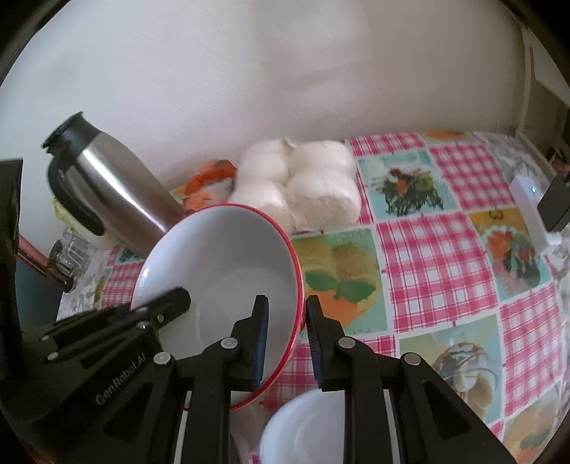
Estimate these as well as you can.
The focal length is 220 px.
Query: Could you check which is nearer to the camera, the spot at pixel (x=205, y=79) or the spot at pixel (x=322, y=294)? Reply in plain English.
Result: Looks like the spot at pixel (x=322, y=294).
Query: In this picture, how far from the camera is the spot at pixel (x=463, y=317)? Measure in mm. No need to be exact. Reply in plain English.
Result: About 148 mm from the camera.
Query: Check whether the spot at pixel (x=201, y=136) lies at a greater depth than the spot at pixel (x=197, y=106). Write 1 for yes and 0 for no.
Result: 1
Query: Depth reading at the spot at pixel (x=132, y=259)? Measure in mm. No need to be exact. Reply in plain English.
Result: 352 mm from the camera.
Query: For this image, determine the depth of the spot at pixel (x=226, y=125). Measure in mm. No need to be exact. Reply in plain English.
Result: About 345 mm from the camera.
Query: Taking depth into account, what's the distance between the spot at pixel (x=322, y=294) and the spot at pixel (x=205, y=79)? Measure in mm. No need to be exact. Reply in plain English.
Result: Just about 366 mm.
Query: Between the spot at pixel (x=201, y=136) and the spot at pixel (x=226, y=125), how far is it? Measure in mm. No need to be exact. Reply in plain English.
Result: roughly 57 mm
